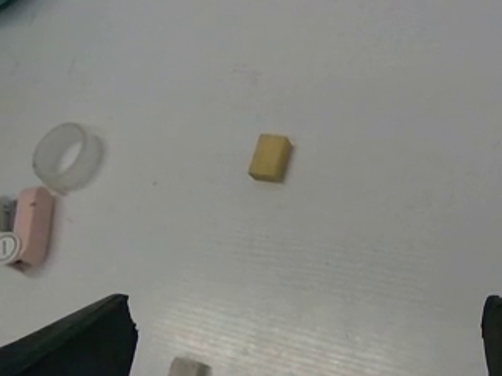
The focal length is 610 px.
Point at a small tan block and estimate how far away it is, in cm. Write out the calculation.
Position in the image: (270, 164)
Edges: (264, 180), (277, 135)
Size in the image = √((277 − 264)² + (180 − 135)²) = 47 px
Physical size ≈ 3.5 cm
Distance from the camera = focal length × physical size / size in the image = 610 × 3.5 / 47 = 45.4 cm
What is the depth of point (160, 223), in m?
0.456
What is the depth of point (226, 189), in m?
0.451
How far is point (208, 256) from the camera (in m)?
0.435
